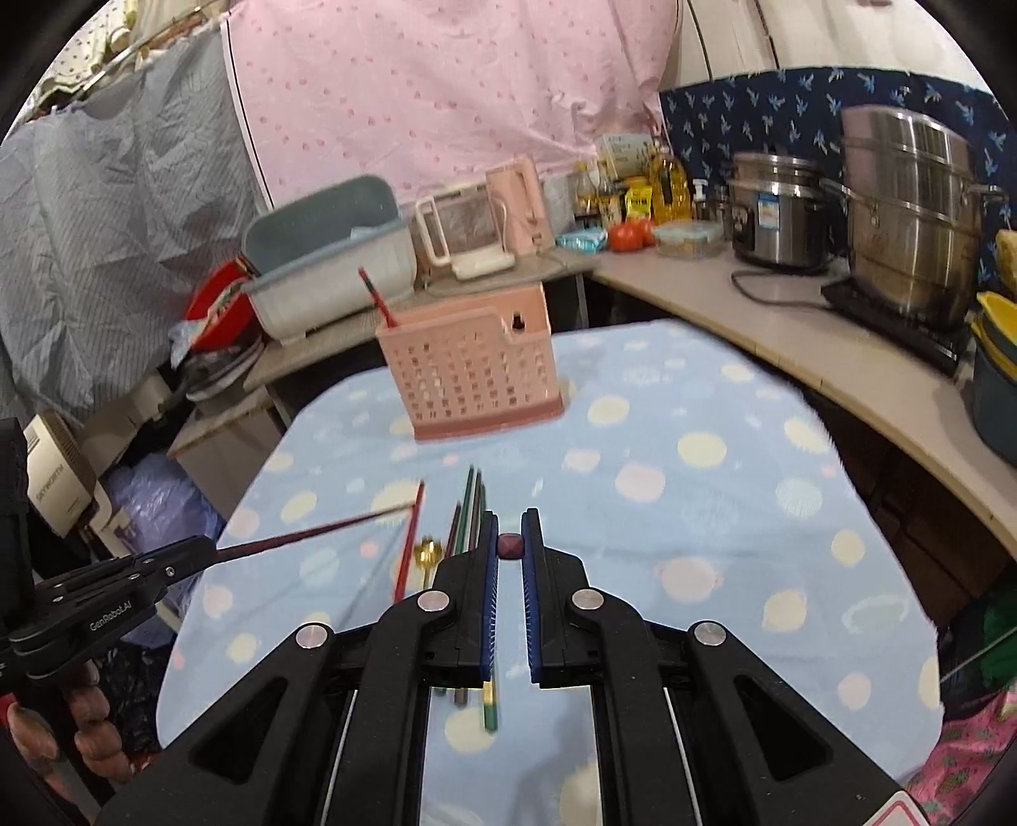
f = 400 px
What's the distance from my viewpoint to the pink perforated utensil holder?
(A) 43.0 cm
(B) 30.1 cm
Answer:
A
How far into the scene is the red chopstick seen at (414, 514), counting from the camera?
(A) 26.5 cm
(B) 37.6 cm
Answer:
B
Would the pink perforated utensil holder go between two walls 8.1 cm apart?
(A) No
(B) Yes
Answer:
A
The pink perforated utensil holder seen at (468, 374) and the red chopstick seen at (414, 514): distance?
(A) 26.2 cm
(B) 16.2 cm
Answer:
B
